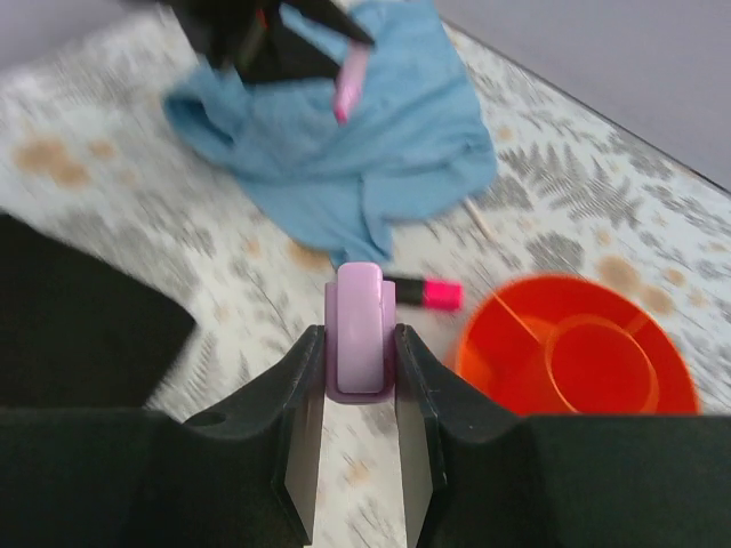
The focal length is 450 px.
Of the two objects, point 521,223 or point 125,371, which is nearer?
point 125,371

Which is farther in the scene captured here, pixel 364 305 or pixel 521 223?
pixel 521 223

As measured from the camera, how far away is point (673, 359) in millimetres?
281

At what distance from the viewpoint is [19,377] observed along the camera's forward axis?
312 mm

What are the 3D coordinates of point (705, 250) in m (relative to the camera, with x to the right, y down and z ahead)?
(0.339, -0.028, 0.444)

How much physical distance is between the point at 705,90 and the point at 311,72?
436 mm

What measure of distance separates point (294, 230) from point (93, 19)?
389 mm

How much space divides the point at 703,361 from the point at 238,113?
1.581ft

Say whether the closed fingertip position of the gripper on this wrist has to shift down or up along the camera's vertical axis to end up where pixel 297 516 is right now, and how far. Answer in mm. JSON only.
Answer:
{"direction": "down", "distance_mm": 24}

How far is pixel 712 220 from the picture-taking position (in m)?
0.463

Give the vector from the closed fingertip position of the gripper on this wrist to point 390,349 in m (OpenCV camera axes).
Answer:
(0.009, 0.003, -0.011)

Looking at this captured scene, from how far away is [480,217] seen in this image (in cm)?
42.8

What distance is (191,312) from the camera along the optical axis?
0.364 m

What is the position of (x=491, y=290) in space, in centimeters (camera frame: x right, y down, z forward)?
(11.2, 1.0, 40.0)

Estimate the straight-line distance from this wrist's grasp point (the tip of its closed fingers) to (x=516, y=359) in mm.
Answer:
183

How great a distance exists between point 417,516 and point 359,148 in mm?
398

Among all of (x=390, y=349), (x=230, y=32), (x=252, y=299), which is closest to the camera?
(x=390, y=349)

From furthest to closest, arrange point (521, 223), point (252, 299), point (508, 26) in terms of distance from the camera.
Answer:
point (508, 26) > point (521, 223) > point (252, 299)

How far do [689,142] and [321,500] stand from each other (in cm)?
54.3

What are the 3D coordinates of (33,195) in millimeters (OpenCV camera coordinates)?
(-301, -76, 402)

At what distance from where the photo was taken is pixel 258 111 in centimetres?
41.7

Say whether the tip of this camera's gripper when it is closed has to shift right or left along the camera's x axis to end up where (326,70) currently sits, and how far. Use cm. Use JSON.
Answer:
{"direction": "left", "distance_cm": 2.4}

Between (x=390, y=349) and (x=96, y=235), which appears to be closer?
(x=390, y=349)

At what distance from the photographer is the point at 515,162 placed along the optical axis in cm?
47.6

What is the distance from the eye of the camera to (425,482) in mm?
69

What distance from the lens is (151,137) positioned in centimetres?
44.6

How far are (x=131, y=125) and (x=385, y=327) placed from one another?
16.95 inches
